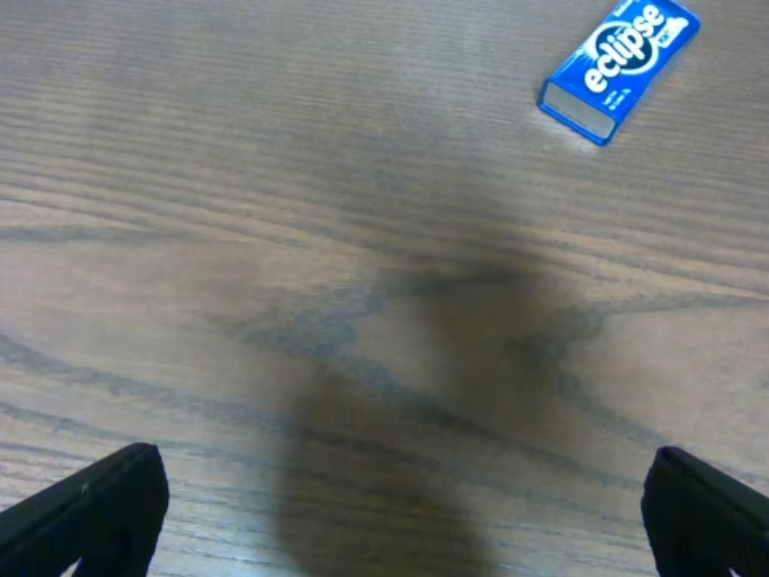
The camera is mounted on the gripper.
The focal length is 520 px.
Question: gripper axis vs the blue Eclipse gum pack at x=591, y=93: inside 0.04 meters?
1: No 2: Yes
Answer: 1

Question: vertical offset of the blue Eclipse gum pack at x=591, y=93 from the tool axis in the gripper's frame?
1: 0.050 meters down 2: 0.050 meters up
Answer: 2

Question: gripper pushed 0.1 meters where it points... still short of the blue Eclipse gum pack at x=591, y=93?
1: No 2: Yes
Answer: 2

